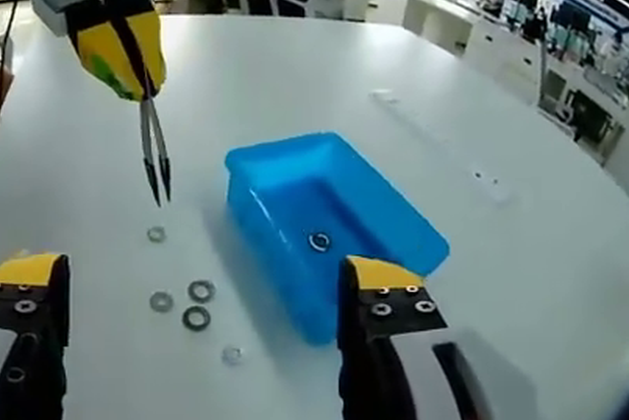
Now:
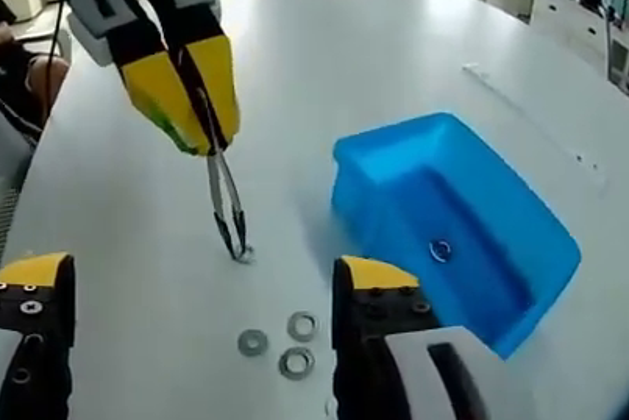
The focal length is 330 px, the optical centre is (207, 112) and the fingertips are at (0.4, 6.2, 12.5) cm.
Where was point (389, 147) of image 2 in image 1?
[277, 159]
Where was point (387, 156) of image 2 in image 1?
[276, 167]
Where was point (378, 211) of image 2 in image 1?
[263, 208]
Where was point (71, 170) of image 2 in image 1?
[16, 167]
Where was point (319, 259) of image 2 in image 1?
[214, 241]
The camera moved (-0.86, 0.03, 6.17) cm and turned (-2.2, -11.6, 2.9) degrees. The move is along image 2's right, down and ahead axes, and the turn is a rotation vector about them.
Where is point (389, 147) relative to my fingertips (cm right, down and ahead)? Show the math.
Same point in image 1: (277, 159)
Lens distortion: too large to triangulate
Estimated depth ≈ 20.7 cm
Right of the camera ≈ 12.8 cm
Down from the camera ≈ 2.5 cm
Offset = (right, down, depth) - fingertips = (12.8, 2.5, 20.7) - (0.4, 6.2, 12.5) = (12.4, -3.7, 8.2) cm
Between the fingers? no
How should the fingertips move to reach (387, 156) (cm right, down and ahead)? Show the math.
Same point in image 1: (276, 167)
Lens distortion: too large to triangulate
Estimated depth ≈ 21.1 cm
Right of the camera ≈ 13.0 cm
Down from the camera ≈ 3.2 cm
Offset = (right, down, depth) - fingertips = (13.0, 3.2, 21.1) - (0.4, 6.2, 12.5) = (12.6, -3.0, 8.6) cm
Between the fingers? no
